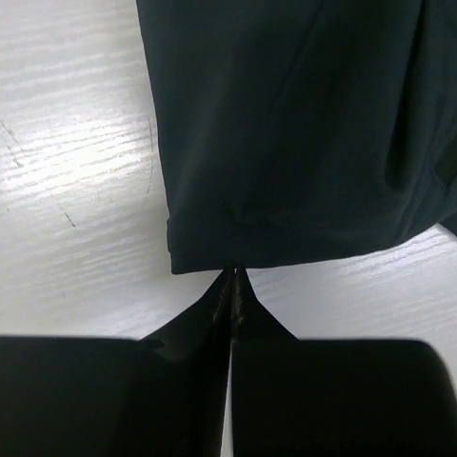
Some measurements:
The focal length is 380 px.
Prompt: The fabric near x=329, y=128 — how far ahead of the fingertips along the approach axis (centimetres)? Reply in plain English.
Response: The gripper's remaining advance to be level with the fabric near x=329, y=128 is 5 cm.

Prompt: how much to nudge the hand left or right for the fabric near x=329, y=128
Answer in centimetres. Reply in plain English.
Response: The side-to-side move that centers the gripper on the fabric near x=329, y=128 is 4 cm to the right.

